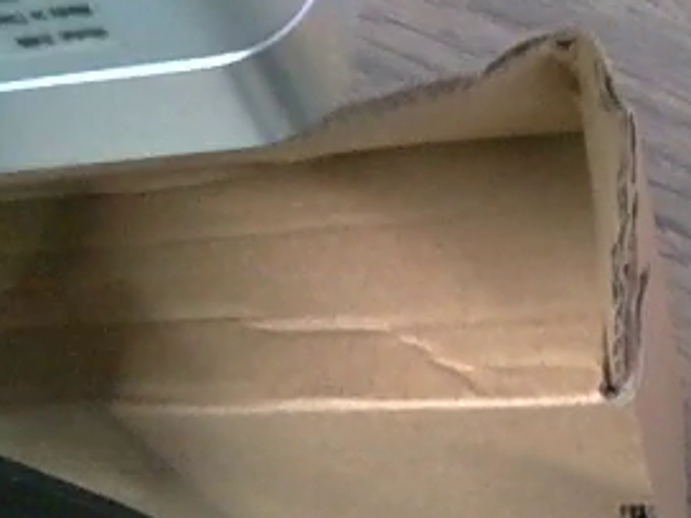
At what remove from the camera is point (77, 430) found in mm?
140

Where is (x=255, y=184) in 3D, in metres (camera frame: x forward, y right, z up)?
(0.153, -0.013, 0.011)

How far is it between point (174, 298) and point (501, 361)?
4.8 cm

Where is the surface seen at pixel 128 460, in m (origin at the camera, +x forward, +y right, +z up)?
(0.145, -0.030, -0.028)

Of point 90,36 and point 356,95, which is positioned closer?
point 90,36

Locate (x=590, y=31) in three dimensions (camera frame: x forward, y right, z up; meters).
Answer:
(0.282, 0.072, 0.067)

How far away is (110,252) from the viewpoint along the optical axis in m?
0.152

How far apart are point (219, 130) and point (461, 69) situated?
0.231 metres

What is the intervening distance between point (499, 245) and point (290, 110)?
0.219 feet

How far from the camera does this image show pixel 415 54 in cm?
30.1

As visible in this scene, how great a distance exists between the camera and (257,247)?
0.144 m

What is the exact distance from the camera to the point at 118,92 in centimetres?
6.7

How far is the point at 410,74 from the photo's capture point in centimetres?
29.6

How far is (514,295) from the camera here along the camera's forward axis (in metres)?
0.124

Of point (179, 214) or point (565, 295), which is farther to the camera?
point (179, 214)

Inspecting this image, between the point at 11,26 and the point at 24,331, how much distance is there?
0.295 ft

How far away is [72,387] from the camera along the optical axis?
0.137 metres

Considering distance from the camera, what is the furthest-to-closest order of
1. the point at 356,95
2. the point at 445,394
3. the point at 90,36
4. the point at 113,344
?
the point at 356,95, the point at 113,344, the point at 445,394, the point at 90,36

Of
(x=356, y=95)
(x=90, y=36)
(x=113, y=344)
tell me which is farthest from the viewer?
(x=356, y=95)

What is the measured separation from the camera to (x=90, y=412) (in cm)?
13.5

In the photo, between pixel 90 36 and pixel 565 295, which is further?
pixel 565 295

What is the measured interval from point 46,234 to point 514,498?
0.082 metres
